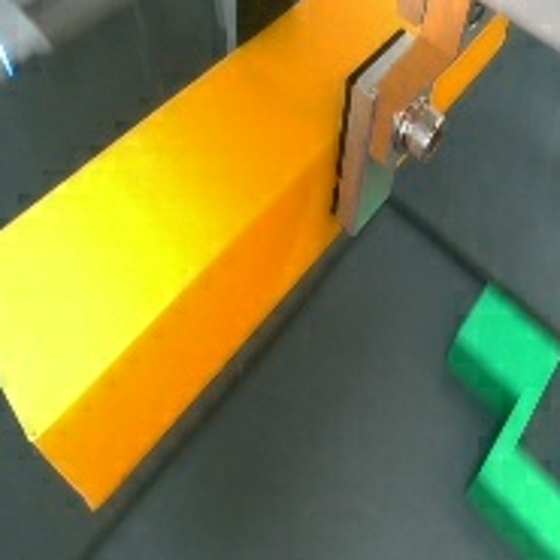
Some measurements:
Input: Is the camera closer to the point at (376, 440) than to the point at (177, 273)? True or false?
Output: False.
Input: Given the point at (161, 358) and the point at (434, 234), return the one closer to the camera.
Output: The point at (161, 358).
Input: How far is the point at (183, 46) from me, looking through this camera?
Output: 0.321 m.
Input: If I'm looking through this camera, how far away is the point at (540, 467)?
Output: 0.327 m.
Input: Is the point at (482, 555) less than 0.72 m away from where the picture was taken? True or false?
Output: True.
